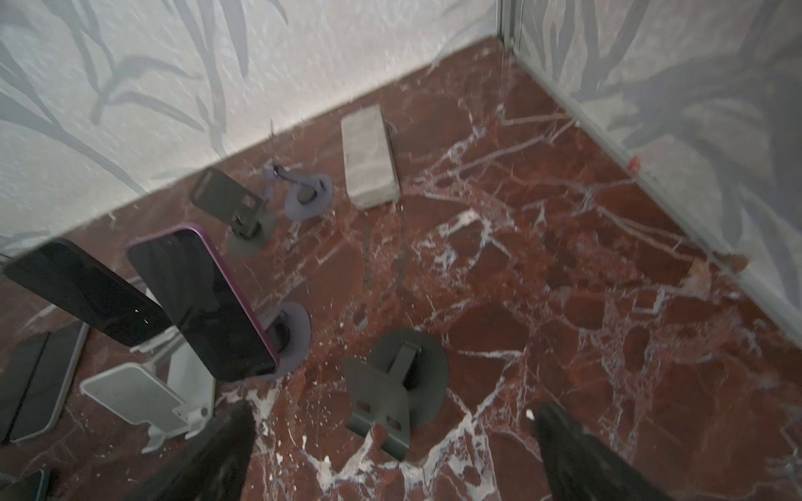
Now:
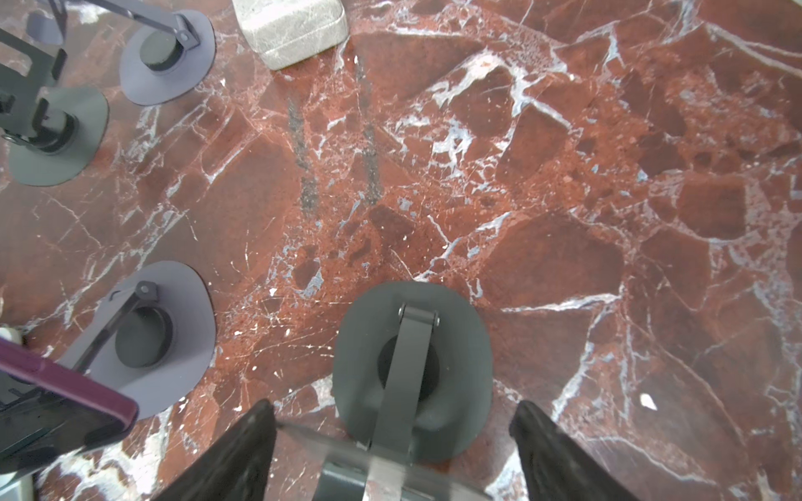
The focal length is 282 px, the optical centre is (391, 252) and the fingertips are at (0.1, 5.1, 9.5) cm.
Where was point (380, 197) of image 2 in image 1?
[403, 282]
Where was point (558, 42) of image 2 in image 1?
[511, 209]
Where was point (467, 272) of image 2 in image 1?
[442, 329]
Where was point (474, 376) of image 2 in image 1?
[437, 384]
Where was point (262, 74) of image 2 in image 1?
[354, 210]
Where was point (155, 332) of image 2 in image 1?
[280, 338]
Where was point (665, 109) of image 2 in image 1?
[566, 252]
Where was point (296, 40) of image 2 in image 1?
[372, 198]
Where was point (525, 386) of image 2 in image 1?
[463, 395]
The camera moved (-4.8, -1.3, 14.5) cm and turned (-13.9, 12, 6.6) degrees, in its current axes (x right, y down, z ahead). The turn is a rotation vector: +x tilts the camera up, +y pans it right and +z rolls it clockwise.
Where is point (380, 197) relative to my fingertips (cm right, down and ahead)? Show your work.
Match in image 1: (403, 282)
Lens distortion: small
Corrected for the turn = (403, 282) rotated by (13.9, -12, -6.6) degrees = (343, 215)
Parallax in x = 343 − 380 = -37 px
Pixels from centre = 343 − 391 = -48 px
Depth = (focal length × move right − pixels from centre × move ahead) ÷ parallax = (282 × (-4.8) − (-48) × 14.5) ÷ (-37) = (-1353.6 − (-696)) ÷ (-37) = -657.6 ÷ (-37) = 17.8 cm
Right of the camera ≈ -0.7 cm
Down from the camera ≈ -3.2 cm
From the fingertips = (right, down, depth) − fingertips = (-0.7, -3.2, 17.8) − (0.1, 5.1, 9.5) = (-0.8, -8.3, 8.3) cm
Between the fingers? no
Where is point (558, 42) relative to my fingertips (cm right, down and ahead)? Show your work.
Match in image 1: (511, 209)
Lens distortion: small
Corrected for the turn = (511, 209) rotated by (13.9, -12, -6.6) degrees = (442, 129)
Parallax in x = 442 − 558 = -116 px
Pixels from centre = 442 − 391 = 51 px
Depth = (focal length × move right − pixels from centre × move ahead) ÷ parallax = (282 × (-4.8) − 51 × 14.5) ÷ (-116) = (-1353.6 − 739.5) ÷ (-116) = -2093.1 ÷ (-116) = 18.0 cm
Right of the camera ≈ 10.7 cm
Down from the camera ≈ -12.6 cm
From the fingertips = (right, down, depth) − fingertips = (10.7, -12.6, 18.0) − (0.1, 5.1, 9.5) = (10.6, -17.7, 8.5) cm
Between the fingers? no
